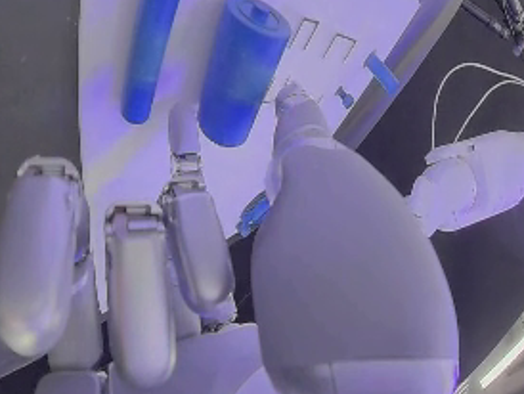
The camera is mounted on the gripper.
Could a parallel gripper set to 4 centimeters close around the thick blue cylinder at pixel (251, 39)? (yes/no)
Yes

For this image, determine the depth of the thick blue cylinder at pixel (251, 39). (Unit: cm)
Around 10.0 centimeters.

